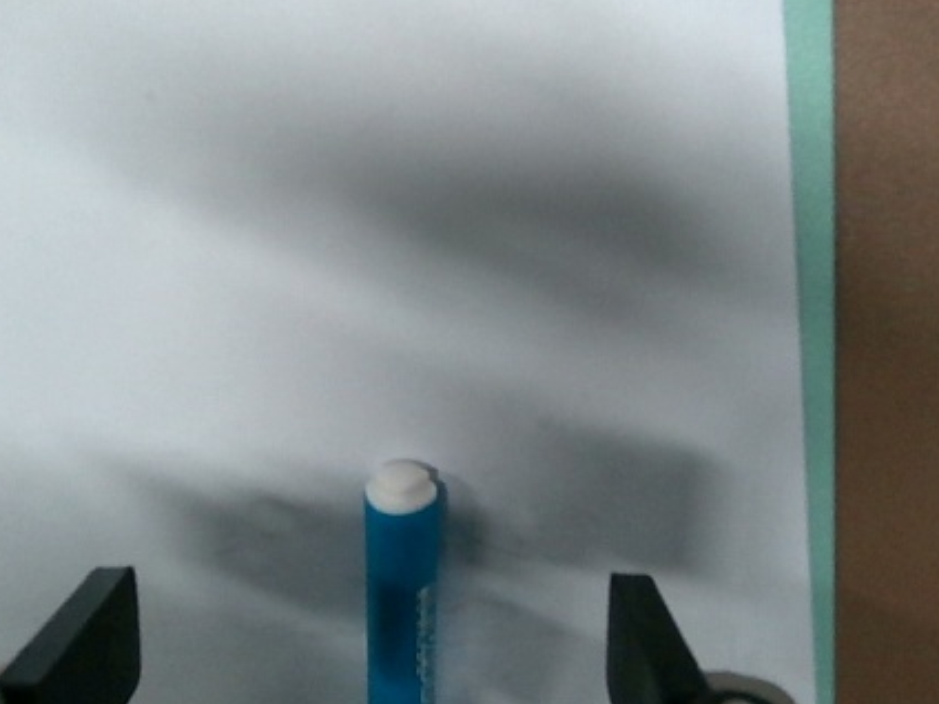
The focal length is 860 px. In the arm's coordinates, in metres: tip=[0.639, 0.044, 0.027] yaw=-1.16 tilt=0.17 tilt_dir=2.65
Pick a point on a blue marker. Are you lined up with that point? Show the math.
Blue marker: at (404, 503)
Spot straight below the gripper: (395, 557)
Gap right in the image: about 0.002 m
Gap up in the image: about 0.011 m
Image right, in the arm's axes = (cos(yaw), sin(yaw)) = (cos(-1.16), sin(-1.16)) = (0.399, -0.917)
Image up, in the arm's axes = (-sin(yaw), cos(yaw)) = (0.917, 0.399)
Move = gap right * image right + gap up * image up = 0.002 * (0.399, -0.917) + 0.011 * (0.917, 0.399) = (0.011, 0.003) m
New position = tip + move = (0.639, 0.044) + (0.011, 0.003) = (0.650, 0.047) m
Distance to move = sqrt(0.011^2 + 0.003^2) = 0.011 m
Lined up (within 0.02 m)? 0.011 < 0.02, so yes
